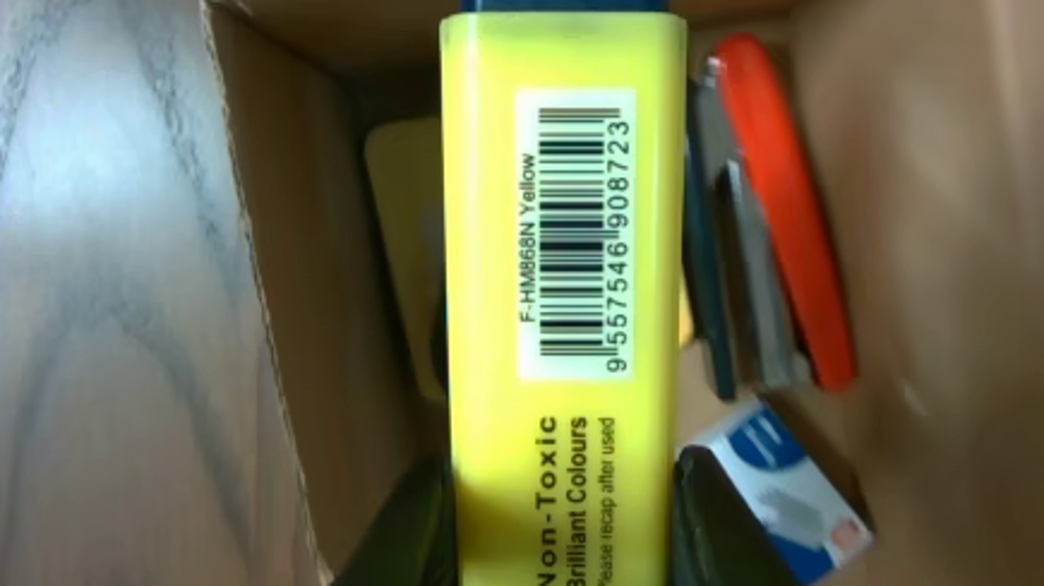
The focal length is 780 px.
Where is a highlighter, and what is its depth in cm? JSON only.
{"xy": [562, 42], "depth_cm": 7.2}
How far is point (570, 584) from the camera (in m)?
0.080
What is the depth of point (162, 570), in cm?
23.7
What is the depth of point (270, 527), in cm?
23.7
